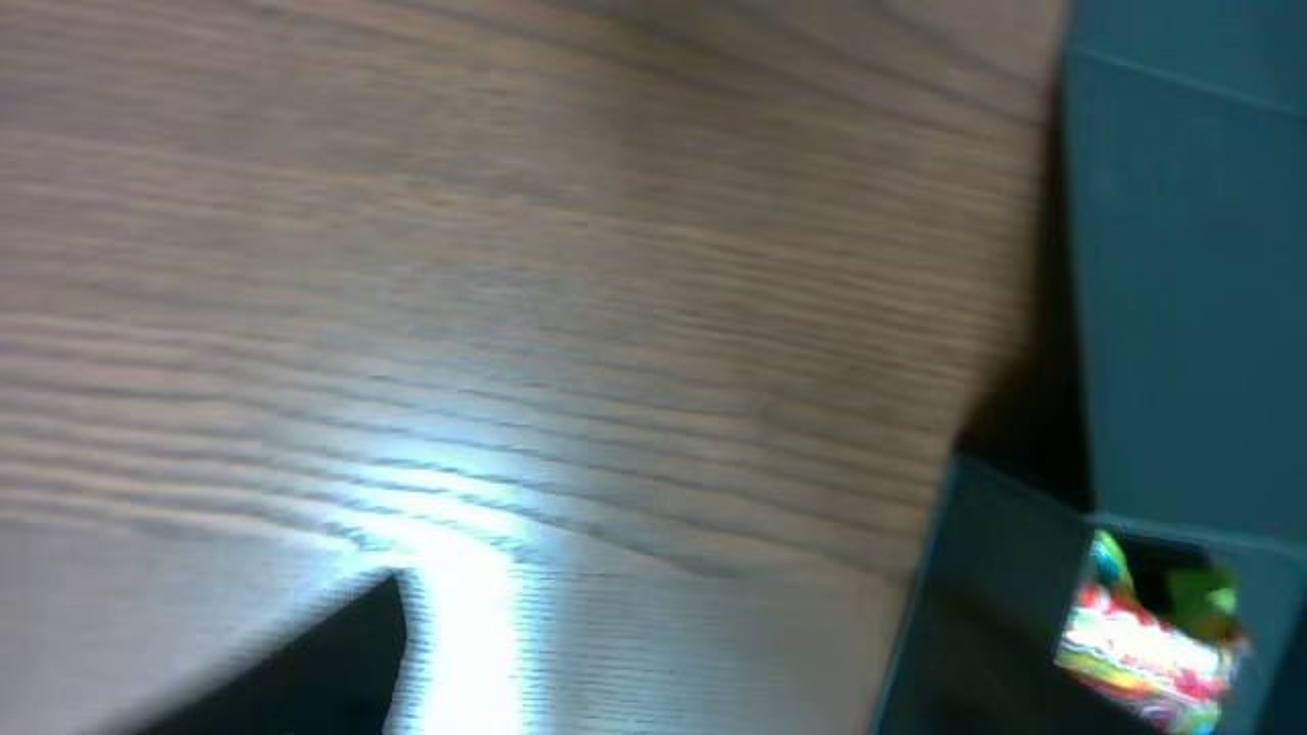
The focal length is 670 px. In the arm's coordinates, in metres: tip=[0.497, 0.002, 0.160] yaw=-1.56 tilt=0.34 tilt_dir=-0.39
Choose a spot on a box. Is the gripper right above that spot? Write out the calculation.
Box: at (1169, 466)
Spot straight below the gripper: (597, 393)
Offset right in the image ≈ 0.177 m
Offset up in the image ≈ -0.012 m
Image right, in the arm's axes = (cos(yaw), sin(yaw)) = (cos(-1.56), sin(-1.56)) = (0.011, -1.000)
Image up, in the arm's axes = (-sin(yaw), cos(yaw)) = (1.000, 0.011)
Move = offset right × image right + offset up × image up = 0.177 × (0.011, -1.000) + (-0.012) × (1.000, 0.011) = (-0.010, -0.177) m
Target = tip + move = (0.497, 0.002) + (-0.010, -0.177) = (0.487, -0.175) m
Length of the move = √((-0.010)² + (-0.177)²) = 0.177 m
Lined up (within 0.02 m)? 0.177 ≥ 0.02, so no
